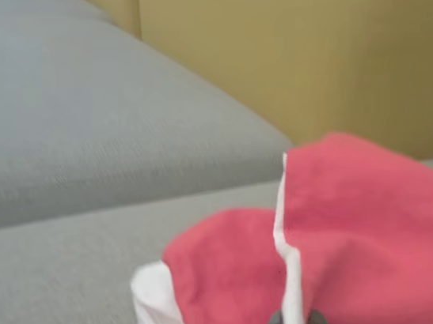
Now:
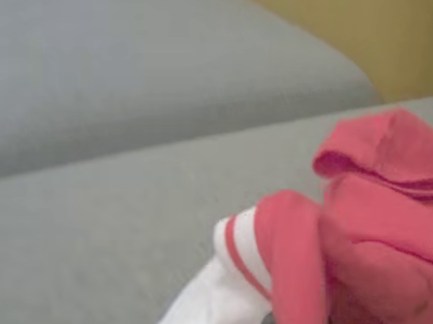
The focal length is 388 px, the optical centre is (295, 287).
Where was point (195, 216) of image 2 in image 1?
[112, 290]
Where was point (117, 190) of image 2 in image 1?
[38, 262]
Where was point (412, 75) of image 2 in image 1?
hidden
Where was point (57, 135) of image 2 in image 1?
out of view
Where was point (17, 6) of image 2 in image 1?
out of view
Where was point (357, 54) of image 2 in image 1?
[287, 124]
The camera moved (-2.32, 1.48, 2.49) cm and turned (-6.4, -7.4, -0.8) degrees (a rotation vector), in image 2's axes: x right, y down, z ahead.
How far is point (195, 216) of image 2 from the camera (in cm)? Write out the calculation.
Match in image 1: (112, 290)
Lens distortion: small
Corrected for the turn = (112, 290) rotated by (6.4, 7.4, 0.8) degrees = (170, 245)
Shift in y = 245 - 216 = 29 px
Pixels from centre = 245 - 287 = -42 px
Depth = (focal length * move down - pixels from centre * move ahead) / shift = (388 * 1.48 - (-42) * 2.49) / 29 = (574.24 - (-104.58)) / 29 = 678.82 / 29 = 23.4 cm
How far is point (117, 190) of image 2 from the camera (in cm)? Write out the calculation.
Match in image 1: (38, 262)
Lens distortion: too large to triangulate
Estimated depth ≈ 24.7 cm
